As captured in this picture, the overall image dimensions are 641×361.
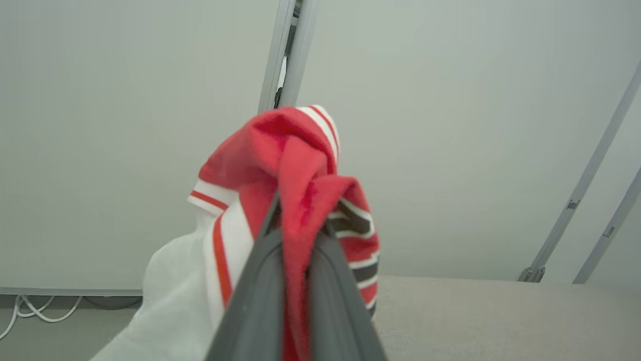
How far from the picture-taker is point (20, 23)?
1.313 ft

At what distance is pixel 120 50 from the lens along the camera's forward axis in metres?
0.466

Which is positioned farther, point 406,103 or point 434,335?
point 406,103

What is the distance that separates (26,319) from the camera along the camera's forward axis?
565 mm

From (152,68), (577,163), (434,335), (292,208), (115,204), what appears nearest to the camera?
(292,208)

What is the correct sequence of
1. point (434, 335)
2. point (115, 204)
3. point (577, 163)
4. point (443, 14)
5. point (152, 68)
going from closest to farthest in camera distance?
1. point (434, 335)
2. point (152, 68)
3. point (115, 204)
4. point (443, 14)
5. point (577, 163)

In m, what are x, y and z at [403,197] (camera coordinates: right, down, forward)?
(0.227, 0.047, 0.801)

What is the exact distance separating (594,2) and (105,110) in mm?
1192

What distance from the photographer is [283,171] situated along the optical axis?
0.088m

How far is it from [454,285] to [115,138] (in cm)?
69.4

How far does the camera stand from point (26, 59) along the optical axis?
1.380 feet

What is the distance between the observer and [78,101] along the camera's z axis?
0.471 metres

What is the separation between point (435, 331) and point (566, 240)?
3.133ft

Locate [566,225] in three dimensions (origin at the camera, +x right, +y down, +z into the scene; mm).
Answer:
(866, 159, 1035)

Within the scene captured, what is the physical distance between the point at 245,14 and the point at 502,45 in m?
0.610

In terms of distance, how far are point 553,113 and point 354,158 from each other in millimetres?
628

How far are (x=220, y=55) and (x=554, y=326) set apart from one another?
0.746m

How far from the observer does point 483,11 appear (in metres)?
0.655

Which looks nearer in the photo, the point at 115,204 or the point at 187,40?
the point at 187,40

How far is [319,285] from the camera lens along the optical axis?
2.49 inches

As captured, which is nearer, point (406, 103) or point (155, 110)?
point (155, 110)

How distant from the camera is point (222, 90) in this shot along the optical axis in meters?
0.551

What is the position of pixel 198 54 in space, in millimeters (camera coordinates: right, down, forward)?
(-227, -236, 511)
